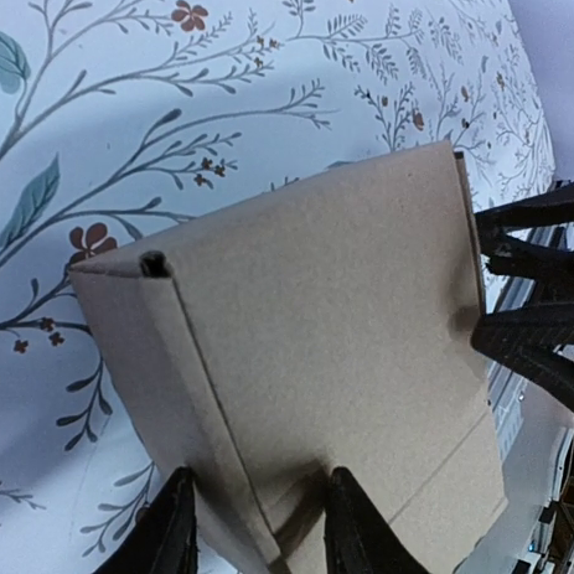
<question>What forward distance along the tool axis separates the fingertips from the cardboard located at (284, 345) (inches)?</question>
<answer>0.2 inches</answer>
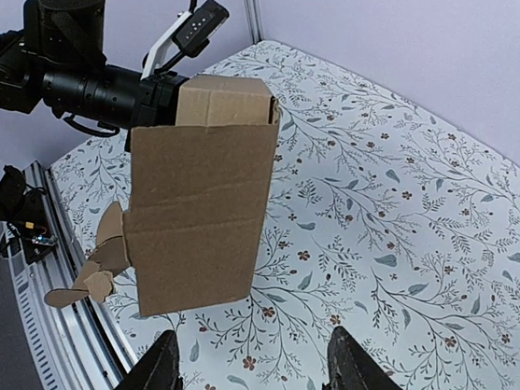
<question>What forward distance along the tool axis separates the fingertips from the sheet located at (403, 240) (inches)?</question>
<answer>11.4 inches</answer>
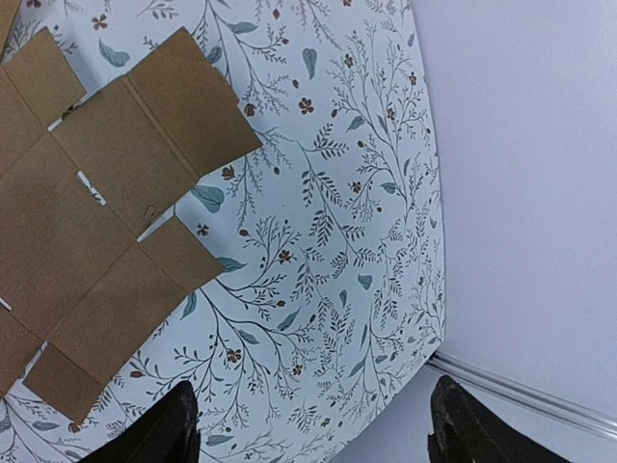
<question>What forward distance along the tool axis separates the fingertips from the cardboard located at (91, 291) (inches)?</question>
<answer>3.9 inches</answer>
